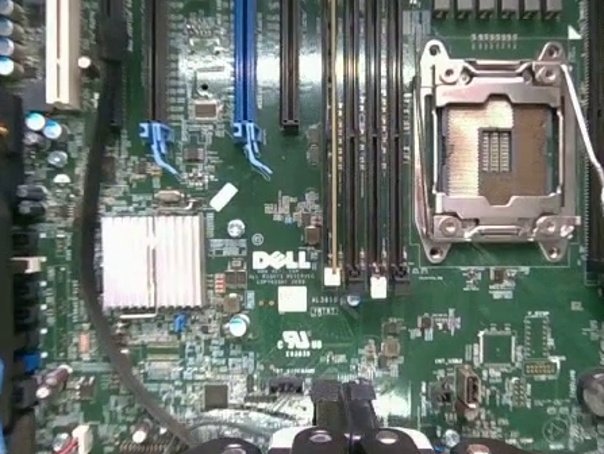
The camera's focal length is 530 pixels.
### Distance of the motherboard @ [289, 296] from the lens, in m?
Depth: 0.248 meters.

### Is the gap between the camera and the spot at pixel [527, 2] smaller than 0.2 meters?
No.

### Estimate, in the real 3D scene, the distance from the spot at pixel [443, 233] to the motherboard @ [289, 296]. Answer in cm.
Estimated: 7.7 centimeters.

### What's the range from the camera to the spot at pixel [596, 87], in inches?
It's about 9.6 inches away.

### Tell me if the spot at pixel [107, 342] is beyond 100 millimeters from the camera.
Yes.

